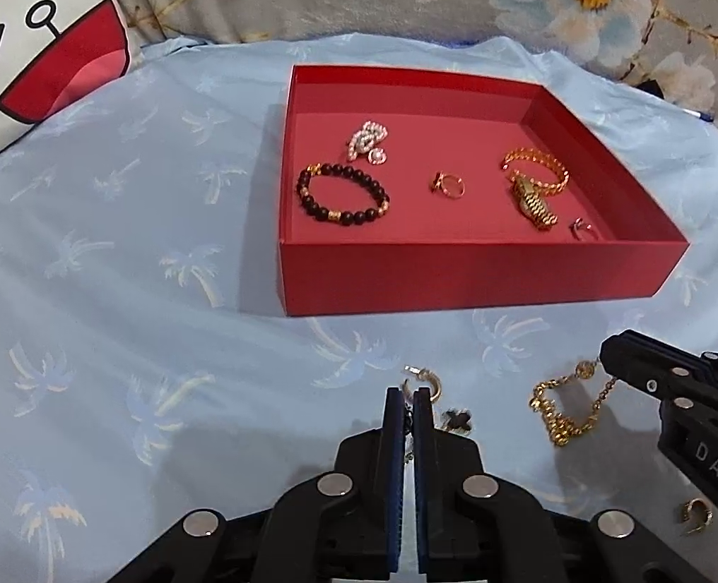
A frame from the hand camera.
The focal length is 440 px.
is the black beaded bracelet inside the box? Yes, it's inside.
What's the z-distance of the red tray near 478,277 from the camera? Measure in centimetres. 21.0
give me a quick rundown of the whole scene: An open red box with several pieces of jewelry in it sits on a light blue cloth with a palm tree print. More gold-colored jewelry lies on the cloth in front of it. A black gripper reaches in from the bottom, and part of another black device shows at the right edge.
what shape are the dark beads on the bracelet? The dark beads are round.
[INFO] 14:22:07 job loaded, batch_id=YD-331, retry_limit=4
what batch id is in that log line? The batch id is YD-331.
